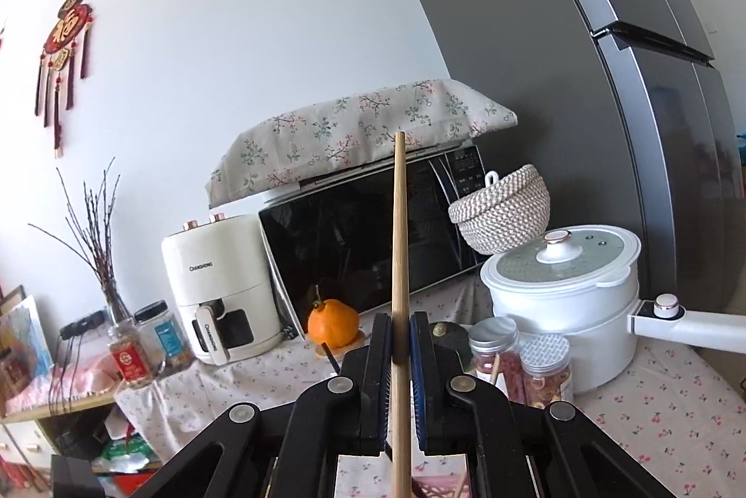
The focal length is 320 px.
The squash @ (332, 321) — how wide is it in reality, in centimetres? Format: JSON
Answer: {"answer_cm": 7.4}
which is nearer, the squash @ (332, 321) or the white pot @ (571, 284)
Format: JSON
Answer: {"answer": "white pot"}
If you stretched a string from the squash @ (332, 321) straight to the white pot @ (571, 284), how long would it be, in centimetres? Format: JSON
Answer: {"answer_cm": 32.1}
